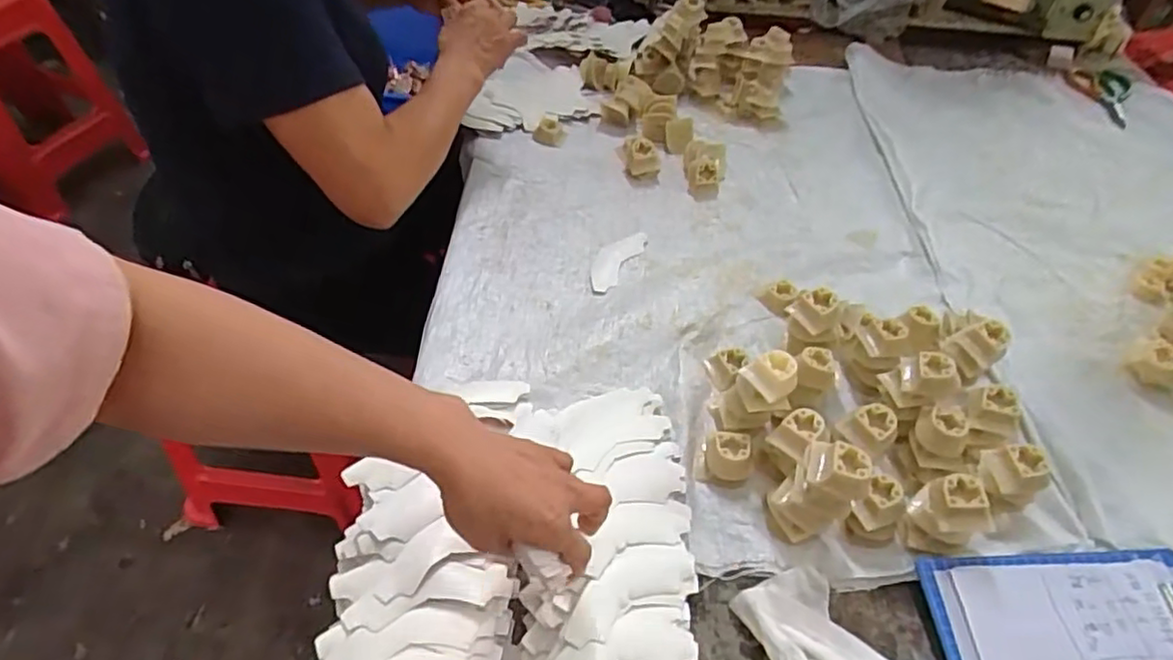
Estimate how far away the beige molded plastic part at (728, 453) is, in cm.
58.6
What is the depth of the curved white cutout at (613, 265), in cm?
77.5
